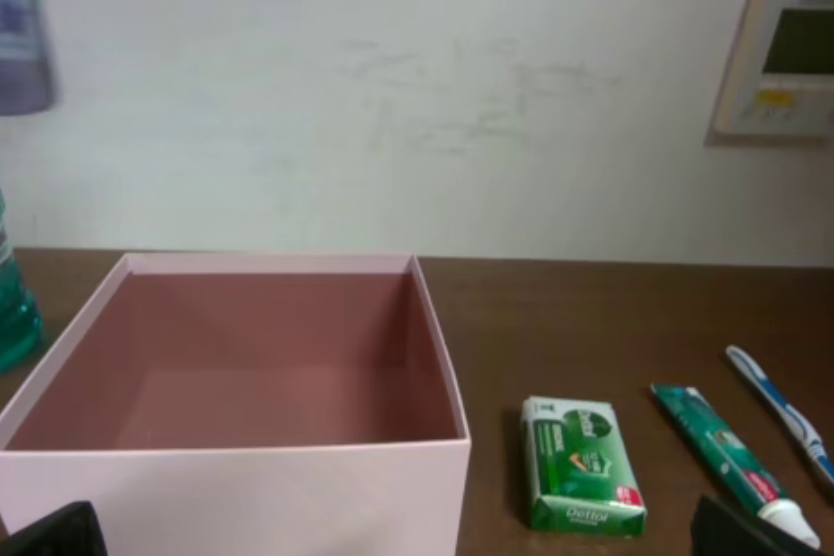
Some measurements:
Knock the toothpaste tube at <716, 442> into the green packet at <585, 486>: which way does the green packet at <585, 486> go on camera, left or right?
left
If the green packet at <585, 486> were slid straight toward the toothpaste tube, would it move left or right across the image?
right
